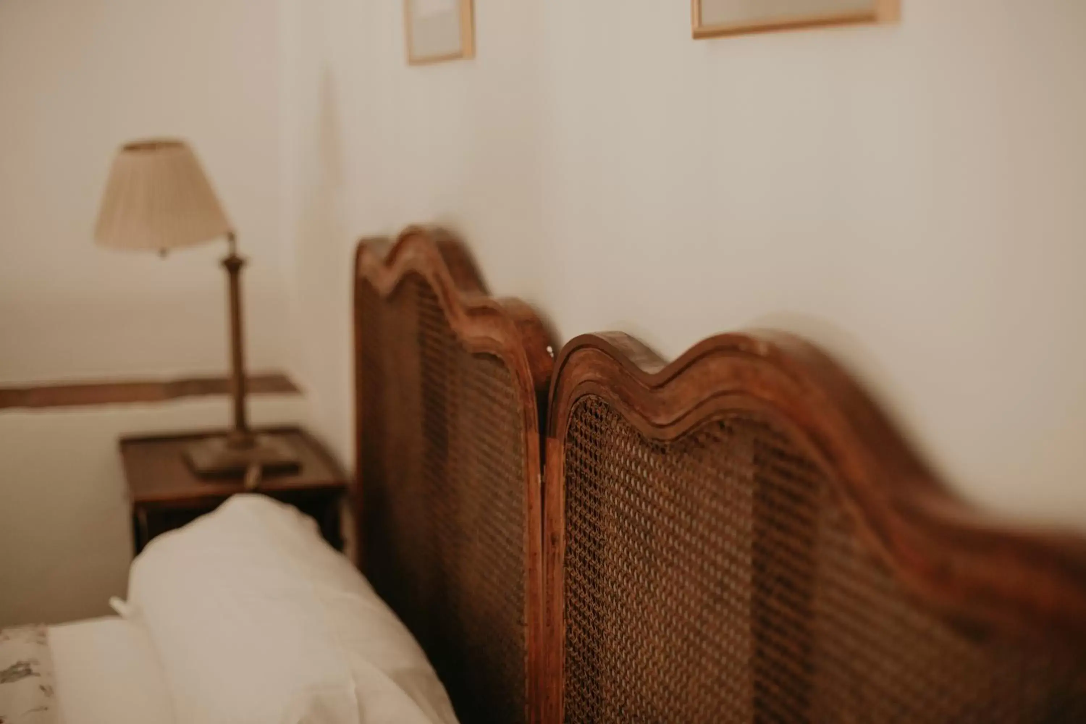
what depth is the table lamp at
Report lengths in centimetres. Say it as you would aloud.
Two hundred ninety-eight centimetres
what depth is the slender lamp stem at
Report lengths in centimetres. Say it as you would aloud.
Three hundred ten centimetres
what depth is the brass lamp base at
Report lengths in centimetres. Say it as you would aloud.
Three hundred eight centimetres
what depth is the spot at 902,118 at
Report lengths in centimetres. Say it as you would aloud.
One hundred seventy-eight centimetres
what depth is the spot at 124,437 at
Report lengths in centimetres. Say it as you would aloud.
Three hundred thirty centimetres
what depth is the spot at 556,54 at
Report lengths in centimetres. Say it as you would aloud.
Two hundred twenty-six centimetres
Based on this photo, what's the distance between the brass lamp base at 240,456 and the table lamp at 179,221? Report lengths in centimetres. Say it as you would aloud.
Forty-one centimetres
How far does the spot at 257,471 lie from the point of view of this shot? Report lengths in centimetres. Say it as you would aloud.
Three hundred two centimetres
